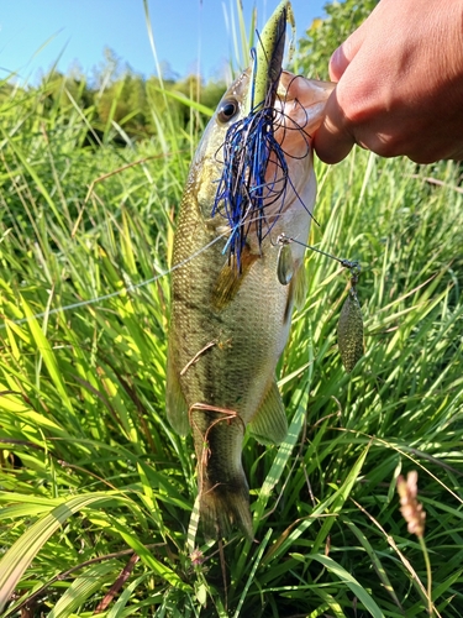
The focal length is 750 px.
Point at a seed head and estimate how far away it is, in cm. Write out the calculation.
Position in the image: (411, 503)
Edges: (409, 472), (419, 537)
Size in the image = sqrt((419 - 409)**2 + (537 - 472)**2) = 66 px
Real size ~ 5.0 cm
Distance from the camera = focal length * real size / size in the image = 750 * 5.0 / 66 = 56.8 cm
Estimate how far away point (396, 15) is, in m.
0.80
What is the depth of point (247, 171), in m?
0.84
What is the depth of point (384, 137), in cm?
86.4
